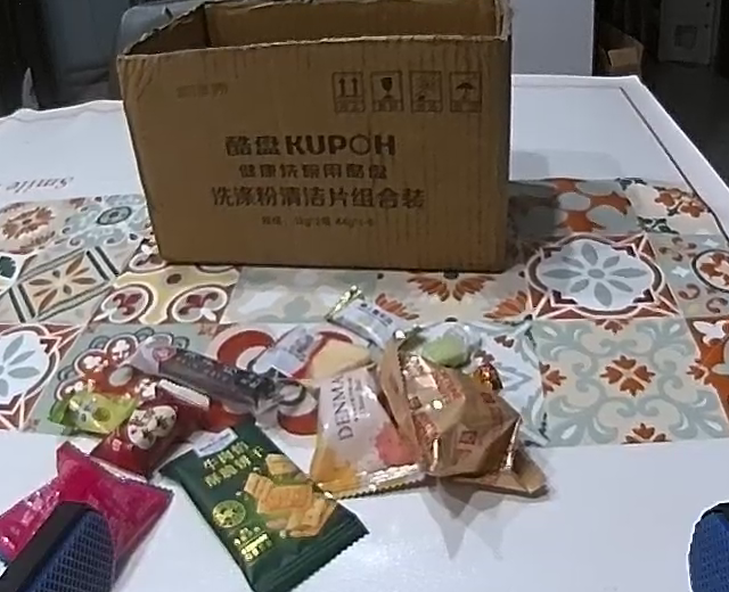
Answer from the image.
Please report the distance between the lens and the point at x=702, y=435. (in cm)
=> approximately 30.1 cm
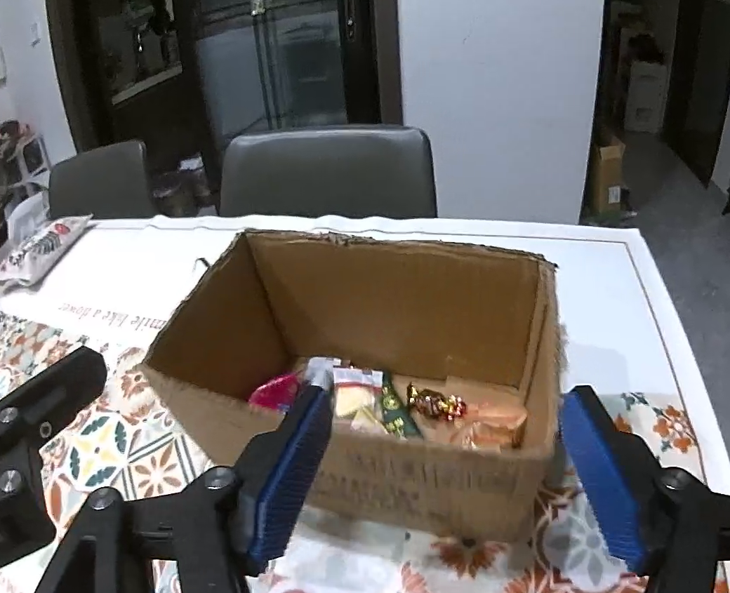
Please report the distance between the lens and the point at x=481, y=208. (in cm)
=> approximately 139.9 cm
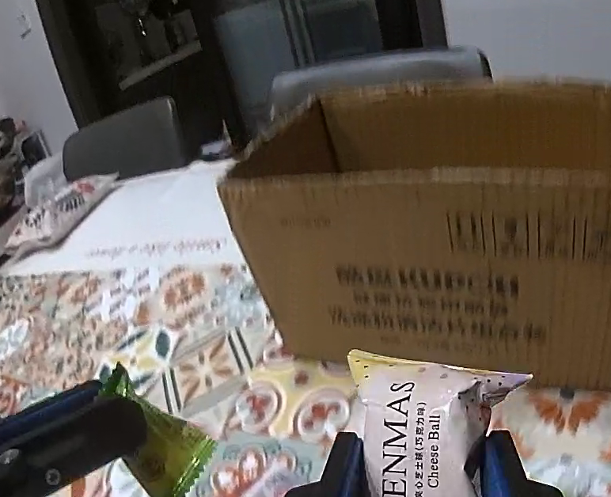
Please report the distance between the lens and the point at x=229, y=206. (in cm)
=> approximately 28.4 cm
